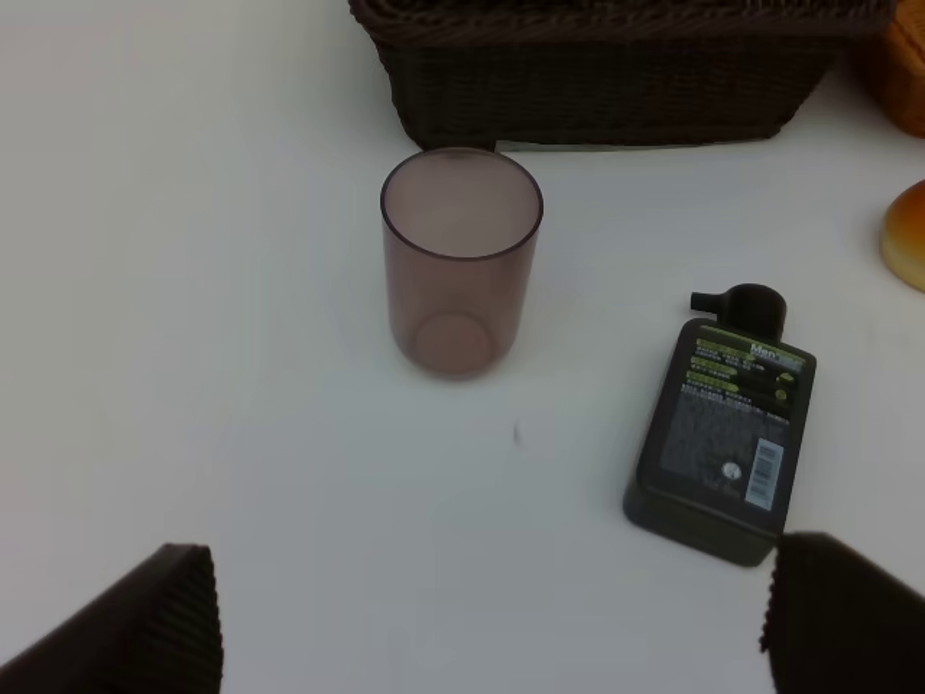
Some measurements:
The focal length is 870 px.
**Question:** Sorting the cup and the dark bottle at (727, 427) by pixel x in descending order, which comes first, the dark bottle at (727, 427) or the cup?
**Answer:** The dark bottle

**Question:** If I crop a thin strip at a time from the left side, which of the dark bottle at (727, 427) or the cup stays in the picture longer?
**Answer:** The dark bottle

